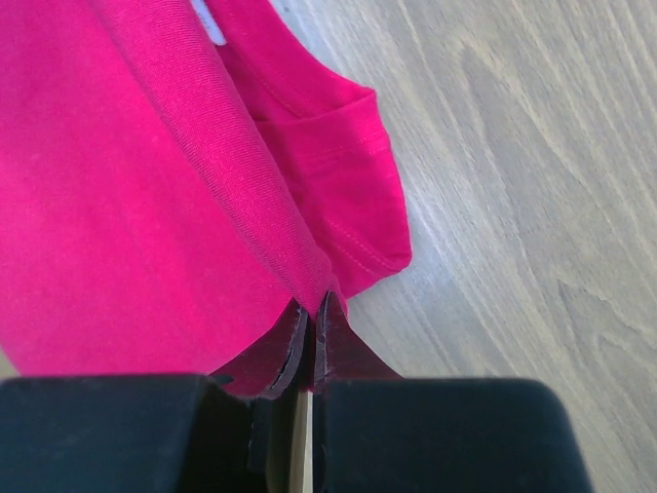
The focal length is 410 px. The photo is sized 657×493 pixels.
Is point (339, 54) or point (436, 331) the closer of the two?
point (339, 54)

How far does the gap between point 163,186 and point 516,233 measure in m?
0.183

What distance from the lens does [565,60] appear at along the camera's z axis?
19.7 centimetres

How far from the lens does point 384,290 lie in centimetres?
22.1

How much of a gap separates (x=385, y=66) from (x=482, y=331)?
0.150 meters

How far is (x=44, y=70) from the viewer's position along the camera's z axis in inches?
7.51

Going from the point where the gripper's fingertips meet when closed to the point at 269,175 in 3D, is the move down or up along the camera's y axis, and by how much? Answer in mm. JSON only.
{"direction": "up", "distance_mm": 44}

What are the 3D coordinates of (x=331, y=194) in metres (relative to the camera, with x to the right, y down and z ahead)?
(0.000, -0.028, 0.207)

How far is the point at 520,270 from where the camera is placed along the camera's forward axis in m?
0.218

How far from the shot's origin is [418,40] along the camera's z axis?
0.197 meters

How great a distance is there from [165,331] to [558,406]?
0.705ft

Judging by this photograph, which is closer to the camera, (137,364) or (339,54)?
(339,54)

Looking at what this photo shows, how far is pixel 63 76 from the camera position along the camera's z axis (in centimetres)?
19.1

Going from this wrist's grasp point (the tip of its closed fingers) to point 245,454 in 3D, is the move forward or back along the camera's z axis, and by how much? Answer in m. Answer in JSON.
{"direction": "back", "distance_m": 0.101}

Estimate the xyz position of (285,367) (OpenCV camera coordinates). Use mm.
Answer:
(-9, 24, 81)

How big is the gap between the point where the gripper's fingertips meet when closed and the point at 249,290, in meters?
0.069

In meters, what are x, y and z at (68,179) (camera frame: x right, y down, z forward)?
(-0.132, -0.035, 0.202)

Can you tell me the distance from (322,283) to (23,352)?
19.2cm

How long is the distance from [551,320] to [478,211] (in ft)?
0.248

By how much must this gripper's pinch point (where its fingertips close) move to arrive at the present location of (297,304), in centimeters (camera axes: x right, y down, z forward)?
(-0.5, -0.2, -2.1)

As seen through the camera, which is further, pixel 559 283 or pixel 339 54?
pixel 559 283

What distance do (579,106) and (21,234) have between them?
0.961 ft

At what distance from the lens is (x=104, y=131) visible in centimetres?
19.6

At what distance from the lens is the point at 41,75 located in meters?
0.191

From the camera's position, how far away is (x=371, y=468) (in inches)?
1.15
